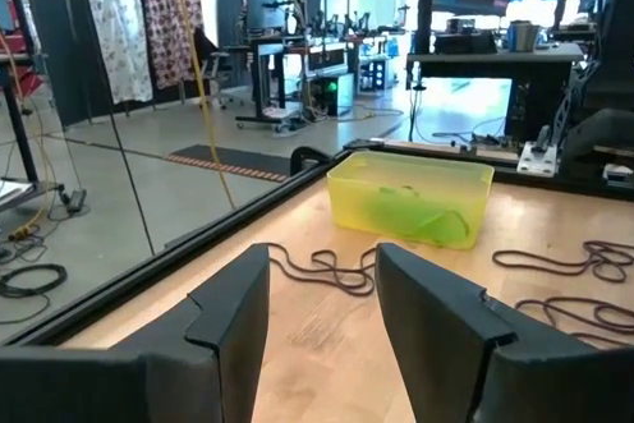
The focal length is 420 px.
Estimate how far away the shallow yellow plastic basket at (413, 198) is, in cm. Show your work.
Physical size ≈ 17.4 cm
Edges: (328, 188), (483, 208)
Apparent size = √((483 - 328)² + (208 - 188)²) = 156 px
Depth = focal length × physical size / apparent size = 420 × 17.4 / 156 = 46.8 cm
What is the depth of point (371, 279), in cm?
41.6
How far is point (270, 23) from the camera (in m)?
4.386
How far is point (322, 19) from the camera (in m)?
4.519
